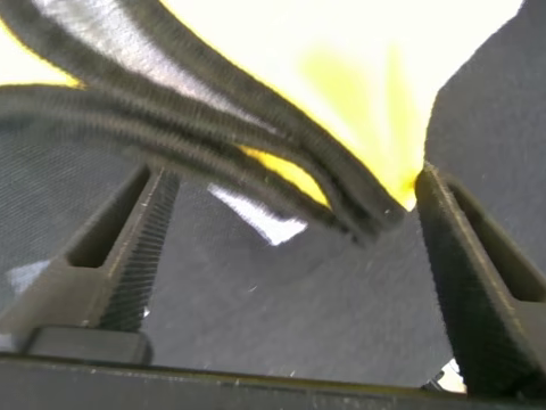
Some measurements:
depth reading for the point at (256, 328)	0.192 m
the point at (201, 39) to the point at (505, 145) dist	0.173 m
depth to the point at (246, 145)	0.168 m
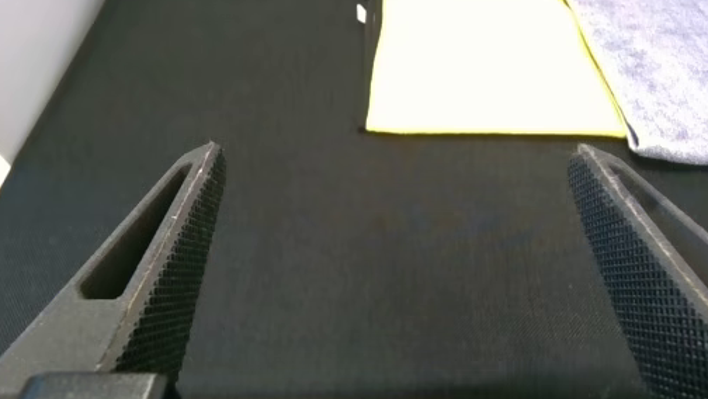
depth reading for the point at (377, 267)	0.329 m
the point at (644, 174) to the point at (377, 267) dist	0.248 m
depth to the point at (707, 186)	0.379 m
